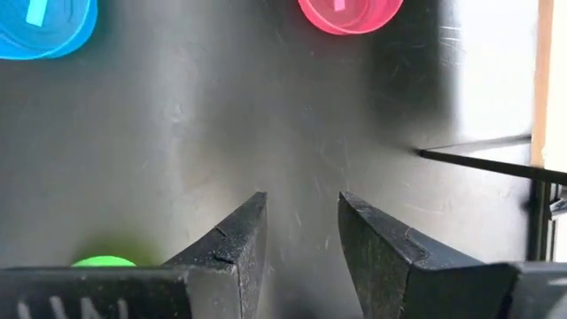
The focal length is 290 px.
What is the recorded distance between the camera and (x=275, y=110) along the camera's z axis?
1.075ft

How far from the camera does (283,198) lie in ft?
1.126

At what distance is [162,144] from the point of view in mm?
308

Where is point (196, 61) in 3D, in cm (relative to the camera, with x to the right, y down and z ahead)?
(-9.0, -10.3, 30.4)

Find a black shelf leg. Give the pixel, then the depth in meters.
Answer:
[479, 164], 0.292 meters

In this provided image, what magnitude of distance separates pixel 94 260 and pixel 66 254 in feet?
0.097

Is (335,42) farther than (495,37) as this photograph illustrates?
No

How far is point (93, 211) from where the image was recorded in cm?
30.3

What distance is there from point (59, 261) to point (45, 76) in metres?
0.190

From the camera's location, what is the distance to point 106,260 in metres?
0.308

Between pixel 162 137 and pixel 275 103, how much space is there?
0.128 meters

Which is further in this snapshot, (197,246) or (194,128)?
(194,128)

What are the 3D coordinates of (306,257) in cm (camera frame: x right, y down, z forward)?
(3.1, 12.2, 36.0)

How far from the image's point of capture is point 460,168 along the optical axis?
39.0cm

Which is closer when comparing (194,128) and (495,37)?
(194,128)

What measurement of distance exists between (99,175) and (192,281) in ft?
1.044

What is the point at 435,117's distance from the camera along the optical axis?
1.218 feet

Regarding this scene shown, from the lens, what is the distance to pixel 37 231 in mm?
294
